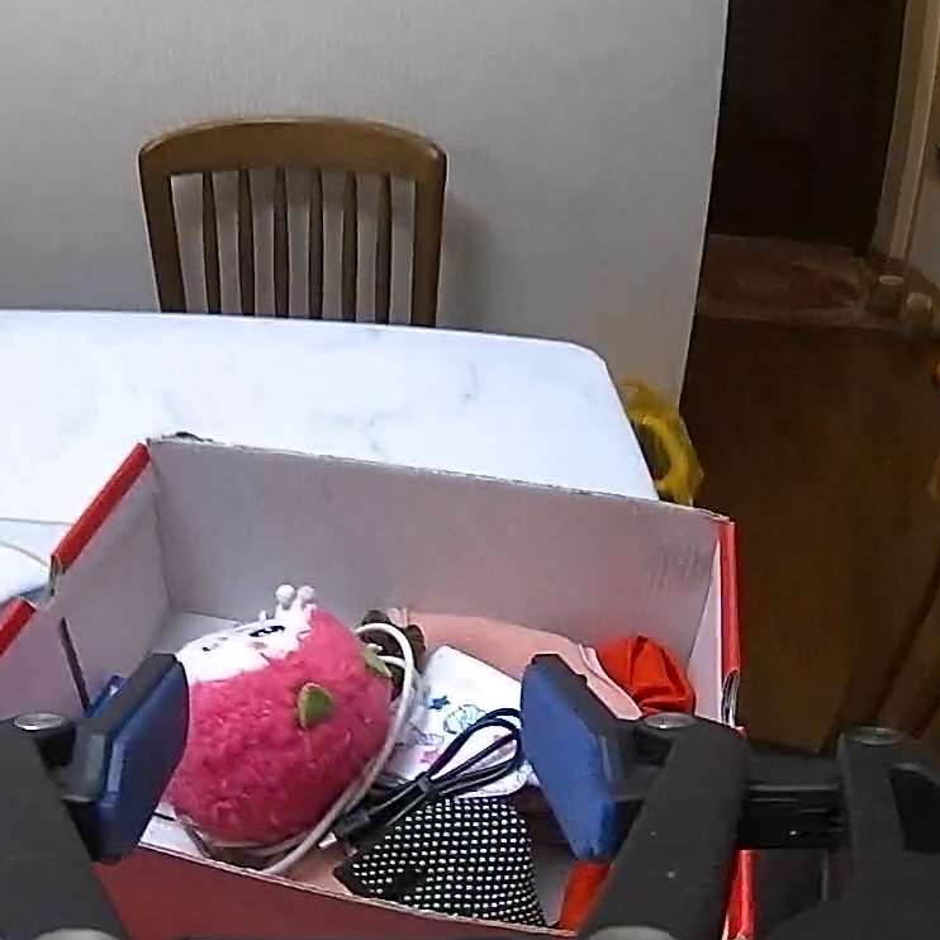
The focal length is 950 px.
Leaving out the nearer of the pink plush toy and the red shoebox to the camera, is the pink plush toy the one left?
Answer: No.
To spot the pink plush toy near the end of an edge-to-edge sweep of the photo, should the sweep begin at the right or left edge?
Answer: Right.
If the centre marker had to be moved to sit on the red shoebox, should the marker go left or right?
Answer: Left.
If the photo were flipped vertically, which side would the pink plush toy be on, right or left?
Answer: Left.
